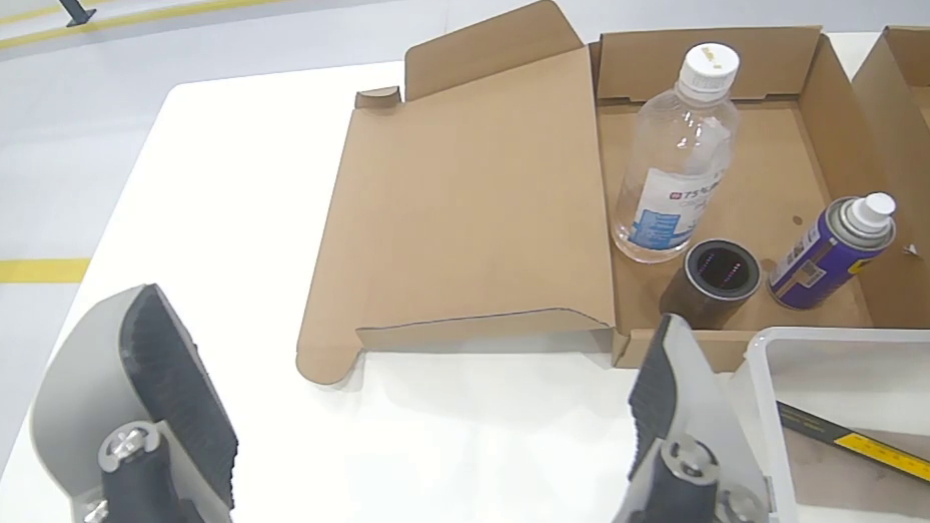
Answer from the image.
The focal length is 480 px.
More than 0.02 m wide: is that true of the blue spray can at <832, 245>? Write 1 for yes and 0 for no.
1
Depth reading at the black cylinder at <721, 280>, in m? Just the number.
0.348
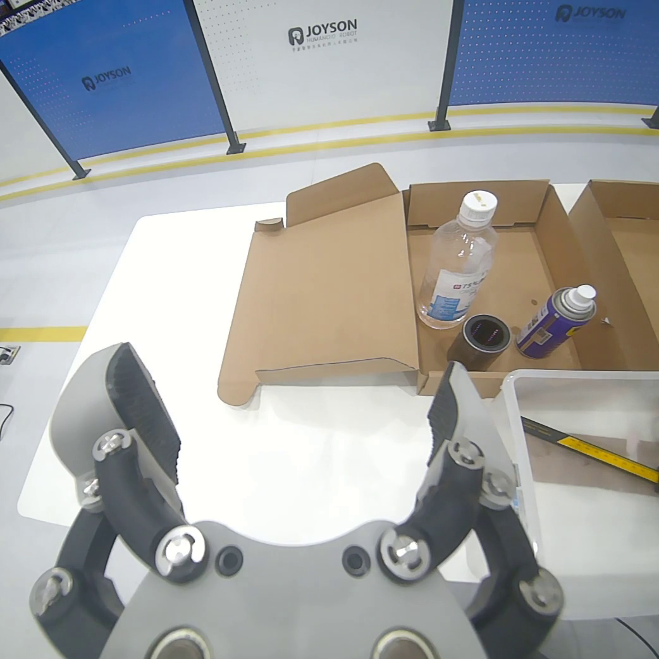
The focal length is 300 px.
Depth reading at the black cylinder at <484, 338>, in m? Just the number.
0.343
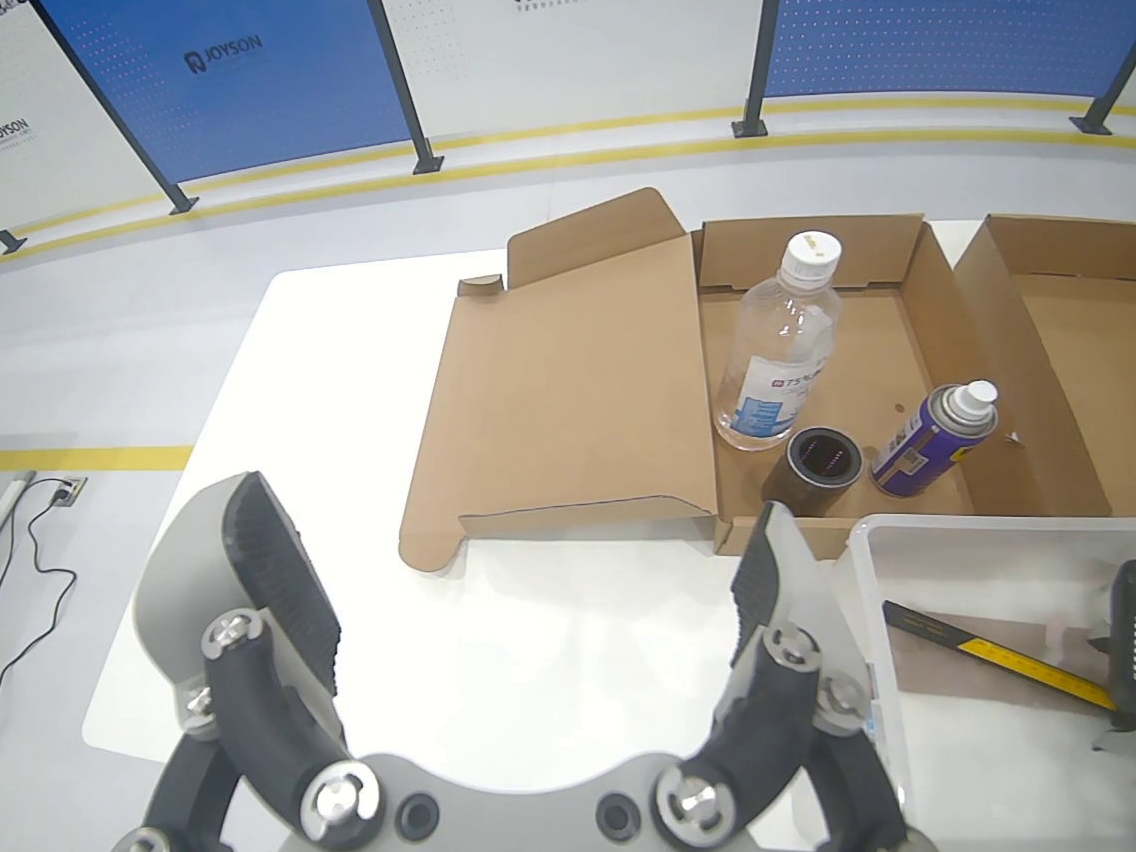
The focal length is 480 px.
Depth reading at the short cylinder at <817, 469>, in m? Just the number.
0.345
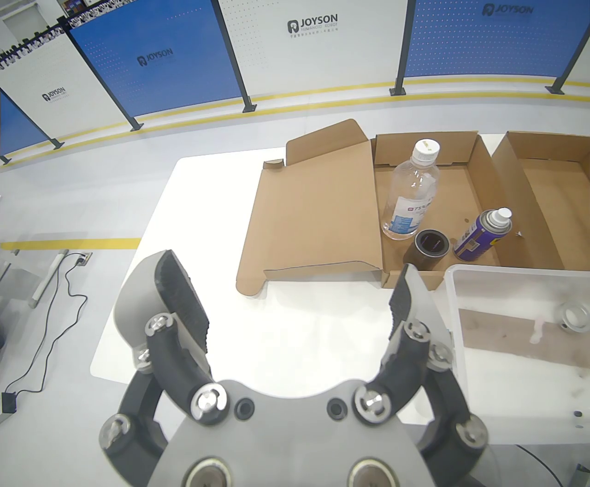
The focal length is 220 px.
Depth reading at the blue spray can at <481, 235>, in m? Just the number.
0.314
